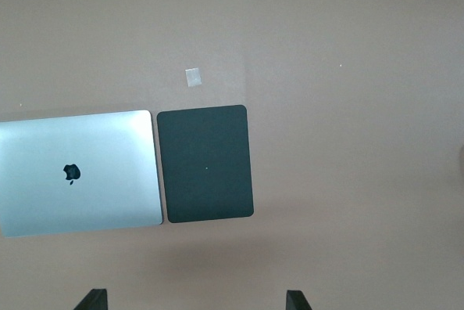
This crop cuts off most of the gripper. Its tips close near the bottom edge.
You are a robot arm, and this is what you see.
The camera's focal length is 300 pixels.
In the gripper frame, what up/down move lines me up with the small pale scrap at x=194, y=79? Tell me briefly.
Go 21.2 cm up.
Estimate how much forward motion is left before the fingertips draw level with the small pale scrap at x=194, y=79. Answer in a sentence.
Along the tool axis, the small pale scrap at x=194, y=79 sits beyond the tool tip by 39.6 cm.
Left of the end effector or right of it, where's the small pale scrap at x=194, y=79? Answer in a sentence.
To line up with the small pale scrap at x=194, y=79, the gripper must shift left.
